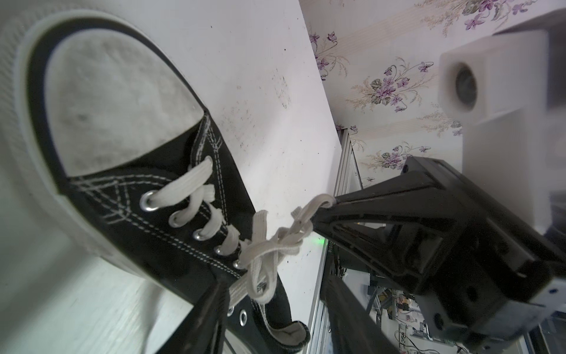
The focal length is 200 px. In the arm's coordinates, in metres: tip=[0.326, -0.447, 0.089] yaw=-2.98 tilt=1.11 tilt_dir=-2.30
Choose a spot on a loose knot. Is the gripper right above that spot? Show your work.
Loose knot: at (269, 248)
Spot straight below the gripper: (246, 278)
Error right in the picture ≈ 0.007 m
Error up in the picture ≈ 0.014 m
Picture right, in the arm's axes = (cos(yaw), sin(yaw)) = (cos(-2.98), sin(-2.98)) = (-0.987, -0.161)
Picture up, in the arm's axes = (-sin(yaw), cos(yaw)) = (0.161, -0.987)
Move = error right × picture right + error up × picture up = 0.007 × (-0.987, -0.161) + 0.014 × (0.161, -0.987) = (-0.005, -0.015) m
New position = tip + move = (0.326, -0.447) + (-0.005, -0.015) = (0.321, -0.462) m
Length of the move = √((-0.005)² + (-0.015)²) = 0.016 m
Lined up (within 0.02 m)? 0.016 < 0.02, so yes
